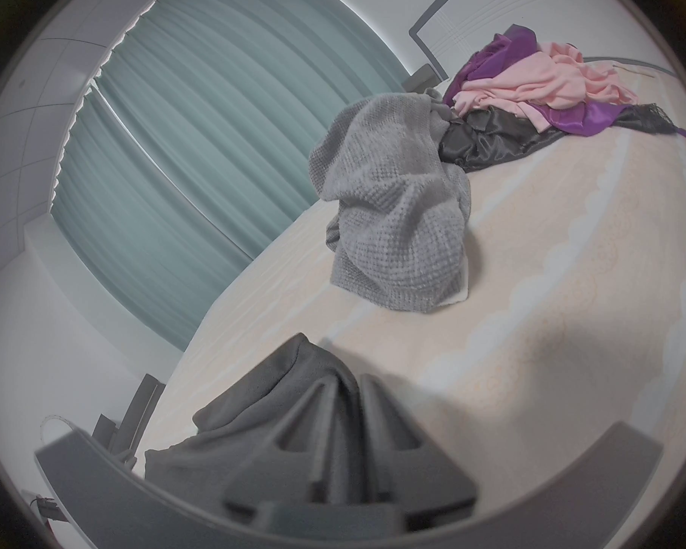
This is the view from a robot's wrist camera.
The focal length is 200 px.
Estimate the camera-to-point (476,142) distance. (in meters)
0.162
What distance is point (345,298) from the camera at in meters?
0.179
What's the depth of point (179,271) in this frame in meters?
1.389
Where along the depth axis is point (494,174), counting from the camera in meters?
0.152
